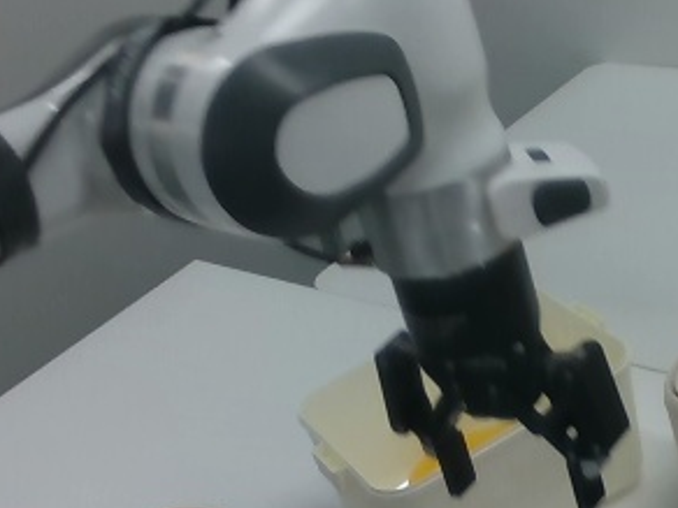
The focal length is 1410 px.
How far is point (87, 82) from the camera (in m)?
0.687
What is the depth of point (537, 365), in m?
0.767
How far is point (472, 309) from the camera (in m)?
0.740
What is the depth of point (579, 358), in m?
0.756
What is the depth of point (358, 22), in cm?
65.1
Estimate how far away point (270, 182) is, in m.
0.622
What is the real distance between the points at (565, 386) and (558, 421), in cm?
3.2
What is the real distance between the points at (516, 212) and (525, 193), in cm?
1.1
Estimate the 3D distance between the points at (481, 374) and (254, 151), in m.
0.219
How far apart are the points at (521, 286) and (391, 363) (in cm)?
10.8
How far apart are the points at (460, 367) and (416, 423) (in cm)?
6.7
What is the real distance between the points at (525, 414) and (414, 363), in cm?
8.2
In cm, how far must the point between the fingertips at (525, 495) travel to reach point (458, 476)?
4.4
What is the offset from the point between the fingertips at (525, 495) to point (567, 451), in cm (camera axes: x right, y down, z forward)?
2.4, -3.1, -5.5
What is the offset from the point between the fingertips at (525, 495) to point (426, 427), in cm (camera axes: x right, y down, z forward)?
-5.9, -4.0, -0.6
